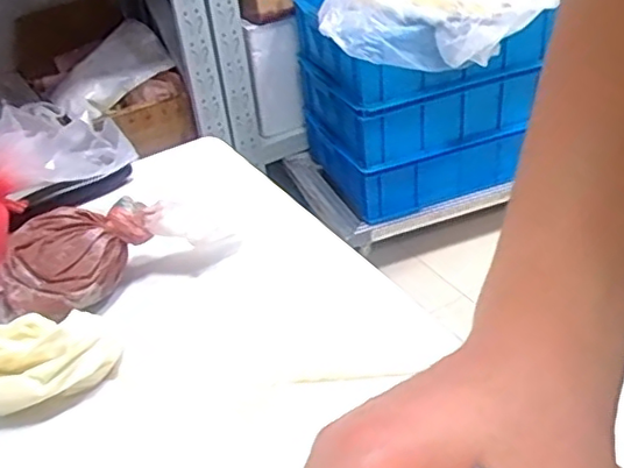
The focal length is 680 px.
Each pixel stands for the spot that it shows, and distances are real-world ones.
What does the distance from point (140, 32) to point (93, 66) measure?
21.3 centimetres

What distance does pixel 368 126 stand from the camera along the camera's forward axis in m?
1.604

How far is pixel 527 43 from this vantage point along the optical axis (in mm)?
1633

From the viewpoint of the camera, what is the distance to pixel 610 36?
283 mm

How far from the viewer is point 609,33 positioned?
0.933 ft

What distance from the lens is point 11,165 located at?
436 mm

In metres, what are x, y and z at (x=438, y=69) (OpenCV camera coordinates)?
(0.281, -0.366, 1.528)

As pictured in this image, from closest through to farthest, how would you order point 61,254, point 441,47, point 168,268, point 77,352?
point 77,352, point 61,254, point 168,268, point 441,47

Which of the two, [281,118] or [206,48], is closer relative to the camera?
[206,48]

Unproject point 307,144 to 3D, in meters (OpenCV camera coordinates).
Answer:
(-0.012, -0.266, 2.046)

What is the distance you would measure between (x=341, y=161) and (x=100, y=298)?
56.07 inches

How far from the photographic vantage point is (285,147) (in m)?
2.005

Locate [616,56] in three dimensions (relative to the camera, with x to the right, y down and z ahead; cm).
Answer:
(12.2, -7.1, 27.7)

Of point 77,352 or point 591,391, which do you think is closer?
point 591,391

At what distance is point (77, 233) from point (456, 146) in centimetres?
142.9

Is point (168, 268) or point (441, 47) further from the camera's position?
point (441, 47)

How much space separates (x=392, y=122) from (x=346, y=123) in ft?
0.359

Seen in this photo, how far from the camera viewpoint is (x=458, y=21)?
4.728 ft

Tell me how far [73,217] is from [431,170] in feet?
4.598

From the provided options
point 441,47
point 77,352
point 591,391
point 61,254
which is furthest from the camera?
point 441,47

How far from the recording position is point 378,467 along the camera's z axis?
0.621ft

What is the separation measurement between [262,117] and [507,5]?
0.757 m

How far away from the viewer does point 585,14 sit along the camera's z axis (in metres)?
0.300
